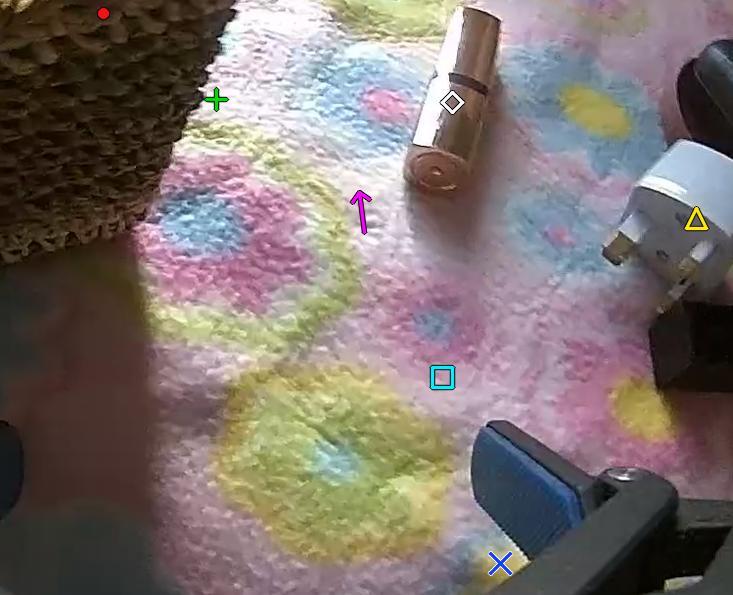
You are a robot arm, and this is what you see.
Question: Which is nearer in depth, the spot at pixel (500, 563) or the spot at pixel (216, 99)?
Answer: The spot at pixel (500, 563)

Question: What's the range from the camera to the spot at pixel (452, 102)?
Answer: Approx. 209 millimeters

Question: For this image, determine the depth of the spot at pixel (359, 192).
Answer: Approx. 205 millimeters

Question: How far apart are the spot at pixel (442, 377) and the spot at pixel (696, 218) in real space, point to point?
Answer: Approx. 86 millimeters

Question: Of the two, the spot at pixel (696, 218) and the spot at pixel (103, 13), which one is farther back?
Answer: The spot at pixel (696, 218)

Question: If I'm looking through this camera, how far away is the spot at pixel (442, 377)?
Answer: Approx. 183 millimeters

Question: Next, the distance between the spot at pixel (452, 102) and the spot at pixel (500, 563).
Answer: Approx. 128 millimeters

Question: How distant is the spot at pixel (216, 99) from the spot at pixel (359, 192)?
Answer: Approx. 50 millimeters

